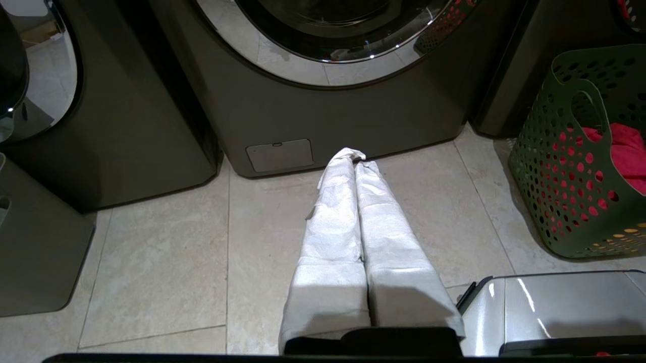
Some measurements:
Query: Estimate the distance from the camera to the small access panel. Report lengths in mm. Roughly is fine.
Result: The estimated depth of the small access panel from the camera is 850 mm.
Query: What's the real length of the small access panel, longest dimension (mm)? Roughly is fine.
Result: Lengthwise, the small access panel comes in at around 160 mm.
